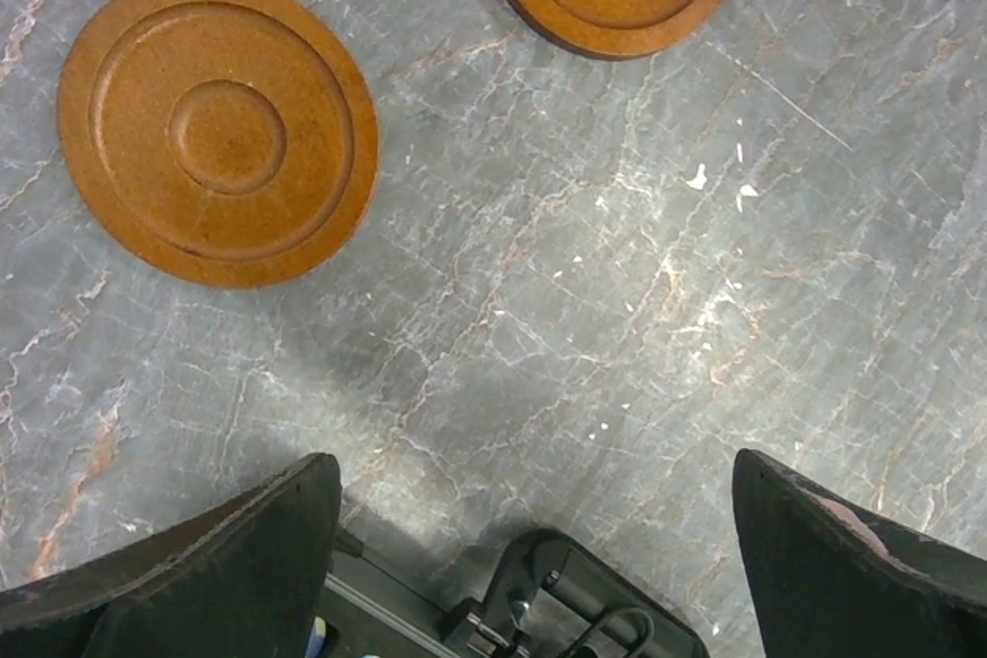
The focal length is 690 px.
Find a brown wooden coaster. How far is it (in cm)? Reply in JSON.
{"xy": [217, 119], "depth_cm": 25.1}
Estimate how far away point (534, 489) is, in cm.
31.7
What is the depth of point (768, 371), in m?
0.331
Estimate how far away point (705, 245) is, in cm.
31.0
